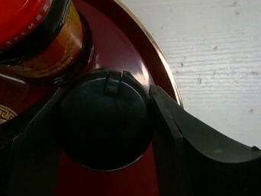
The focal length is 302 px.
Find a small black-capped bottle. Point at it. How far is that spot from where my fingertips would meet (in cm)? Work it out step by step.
Where the fingertips would meet: pixel (107, 94), depth ≈ 14.9 cm
Small black-capped bottle: pixel (104, 125), depth ≈ 12.1 cm
Forward = object depth - fingertip depth = 12.1 - 14.9 = -2.8 cm
Right of the fingertips ≈ 0.0 cm
Down from the fingertips ≈ 0.9 cm
Total distance = sqrt(forward^2 + right^2 + down^2) = sqrt((-2.8)^2 + 0.0^2 + 0.9^2) = 2.9 cm
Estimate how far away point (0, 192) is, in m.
0.066
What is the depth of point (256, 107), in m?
0.231
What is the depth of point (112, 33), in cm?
24.2
